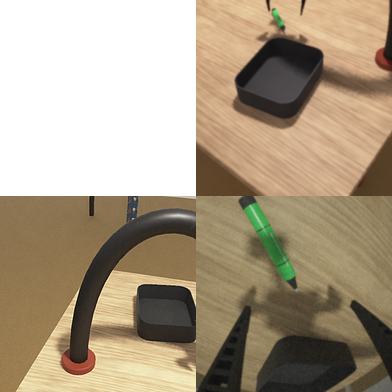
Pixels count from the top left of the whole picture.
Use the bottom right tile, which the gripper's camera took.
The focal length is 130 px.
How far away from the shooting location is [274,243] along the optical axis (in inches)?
5.48

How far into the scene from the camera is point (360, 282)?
19.8 cm

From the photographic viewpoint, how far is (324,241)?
0.160 metres

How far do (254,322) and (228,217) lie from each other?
16.6 centimetres

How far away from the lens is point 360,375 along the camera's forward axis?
0.410m

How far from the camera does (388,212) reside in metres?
0.144

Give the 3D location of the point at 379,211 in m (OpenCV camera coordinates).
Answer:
(0.130, -0.112, 0.143)

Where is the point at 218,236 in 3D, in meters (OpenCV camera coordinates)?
(-0.094, -0.073, 0.140)

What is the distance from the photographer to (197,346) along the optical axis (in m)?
0.252

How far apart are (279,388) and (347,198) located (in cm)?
46.0

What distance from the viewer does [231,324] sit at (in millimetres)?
217

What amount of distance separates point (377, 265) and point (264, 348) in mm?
257

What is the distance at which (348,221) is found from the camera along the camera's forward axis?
0.149m

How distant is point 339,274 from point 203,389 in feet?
0.636

